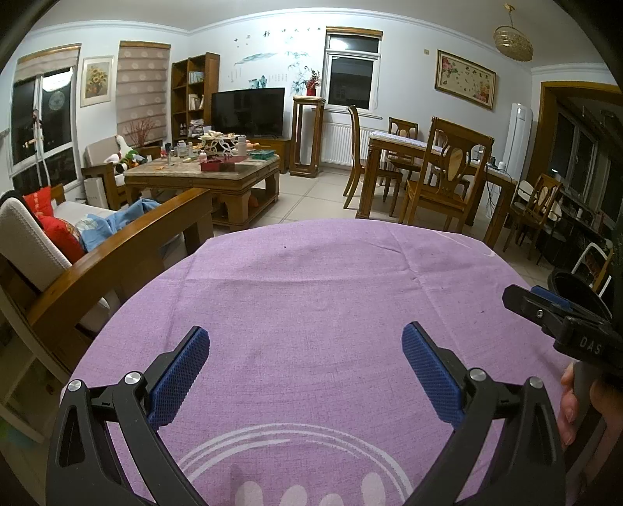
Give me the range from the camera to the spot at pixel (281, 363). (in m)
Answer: 0.166 metres
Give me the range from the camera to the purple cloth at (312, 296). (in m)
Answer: 0.224 metres
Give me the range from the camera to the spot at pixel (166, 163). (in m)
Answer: 1.813 metres
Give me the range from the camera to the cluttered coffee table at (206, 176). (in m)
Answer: 1.449 metres
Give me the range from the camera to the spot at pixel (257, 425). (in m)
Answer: 0.122 metres
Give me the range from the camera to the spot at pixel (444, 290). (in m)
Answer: 0.244 metres
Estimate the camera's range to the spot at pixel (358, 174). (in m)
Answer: 2.164 metres
